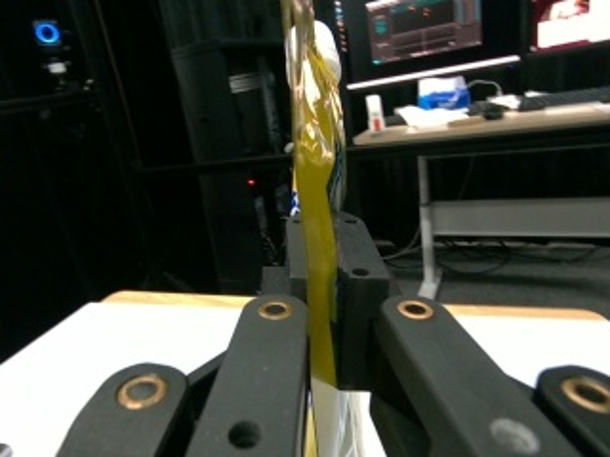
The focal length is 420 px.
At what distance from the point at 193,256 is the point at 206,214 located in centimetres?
21.4

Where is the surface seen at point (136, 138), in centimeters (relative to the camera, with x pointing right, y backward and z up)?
(-65.4, -157.0, 35.1)

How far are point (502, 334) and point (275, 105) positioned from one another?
1860mm

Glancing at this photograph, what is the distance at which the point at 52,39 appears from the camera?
1309 millimetres

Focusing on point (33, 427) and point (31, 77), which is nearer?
point (33, 427)

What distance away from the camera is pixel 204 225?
1.640m

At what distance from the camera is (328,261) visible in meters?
0.082

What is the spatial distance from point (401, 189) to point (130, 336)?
5.533 ft

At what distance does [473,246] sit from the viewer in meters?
2.068

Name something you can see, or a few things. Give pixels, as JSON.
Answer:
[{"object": "pouch", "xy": [319, 191]}]

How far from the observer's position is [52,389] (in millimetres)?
506

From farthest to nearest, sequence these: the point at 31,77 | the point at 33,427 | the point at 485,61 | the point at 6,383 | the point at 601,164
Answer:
the point at 601,164 → the point at 485,61 → the point at 31,77 → the point at 6,383 → the point at 33,427

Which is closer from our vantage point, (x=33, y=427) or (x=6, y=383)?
(x=33, y=427)

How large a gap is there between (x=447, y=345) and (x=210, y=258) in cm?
168.8

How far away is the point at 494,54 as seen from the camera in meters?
1.445

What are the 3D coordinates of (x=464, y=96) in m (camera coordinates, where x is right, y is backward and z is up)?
(0.520, -1.382, 0.436)

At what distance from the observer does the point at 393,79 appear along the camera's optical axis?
154.3 centimetres

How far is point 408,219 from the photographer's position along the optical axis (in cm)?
209.3
